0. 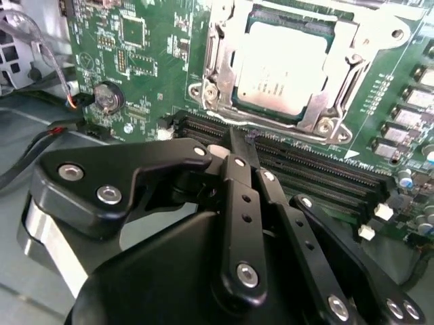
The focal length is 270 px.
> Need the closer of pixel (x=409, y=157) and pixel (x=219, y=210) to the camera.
Pixel (x=219, y=210)
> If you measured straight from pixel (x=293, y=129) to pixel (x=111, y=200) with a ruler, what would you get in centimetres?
About 12.0 cm
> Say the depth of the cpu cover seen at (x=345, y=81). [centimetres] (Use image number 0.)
About 13.5 cm
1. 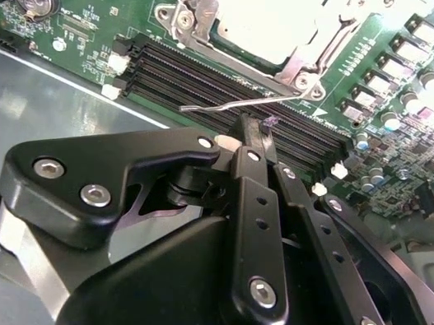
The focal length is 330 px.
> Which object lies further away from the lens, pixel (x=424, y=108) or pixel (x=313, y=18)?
Pixel (x=424, y=108)
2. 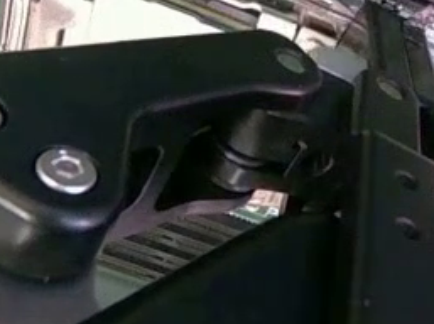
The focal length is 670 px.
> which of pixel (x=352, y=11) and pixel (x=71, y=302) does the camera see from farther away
Pixel (x=352, y=11)
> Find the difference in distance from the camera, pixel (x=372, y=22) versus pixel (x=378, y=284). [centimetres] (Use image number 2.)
About 7.4 cm
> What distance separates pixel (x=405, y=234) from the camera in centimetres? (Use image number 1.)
About 22.9 cm
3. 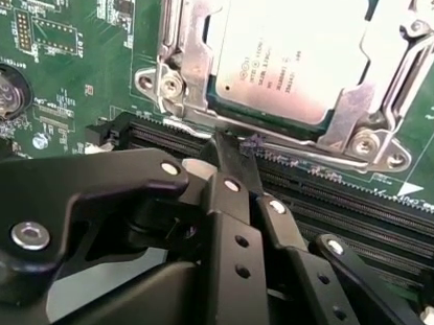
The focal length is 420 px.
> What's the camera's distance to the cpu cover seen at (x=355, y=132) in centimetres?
About 13.8 cm
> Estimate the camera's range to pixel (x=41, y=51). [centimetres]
About 16.6 cm
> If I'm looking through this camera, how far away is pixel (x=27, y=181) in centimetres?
About 8.0 cm
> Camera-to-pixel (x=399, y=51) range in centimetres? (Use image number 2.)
About 13.7 cm
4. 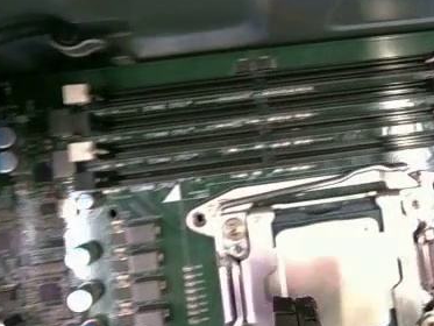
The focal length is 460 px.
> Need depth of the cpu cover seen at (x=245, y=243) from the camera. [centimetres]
About 17.4 cm
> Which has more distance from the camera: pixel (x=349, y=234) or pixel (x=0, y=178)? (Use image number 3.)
Pixel (x=349, y=234)
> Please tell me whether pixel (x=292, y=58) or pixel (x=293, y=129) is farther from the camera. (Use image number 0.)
Pixel (x=293, y=129)
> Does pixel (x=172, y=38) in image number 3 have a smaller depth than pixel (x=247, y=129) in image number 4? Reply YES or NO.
YES
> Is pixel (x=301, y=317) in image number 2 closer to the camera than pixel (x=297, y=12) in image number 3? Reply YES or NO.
YES
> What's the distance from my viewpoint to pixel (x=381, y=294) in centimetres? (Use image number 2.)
About 7.0 cm
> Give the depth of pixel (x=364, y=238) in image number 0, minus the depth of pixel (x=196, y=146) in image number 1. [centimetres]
7.3 cm
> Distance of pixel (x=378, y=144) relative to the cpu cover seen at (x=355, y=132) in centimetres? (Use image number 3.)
About 0.9 cm
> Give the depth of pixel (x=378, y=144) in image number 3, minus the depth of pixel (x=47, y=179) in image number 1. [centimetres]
6.7 cm
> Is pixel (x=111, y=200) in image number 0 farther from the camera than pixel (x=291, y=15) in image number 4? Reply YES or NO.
NO
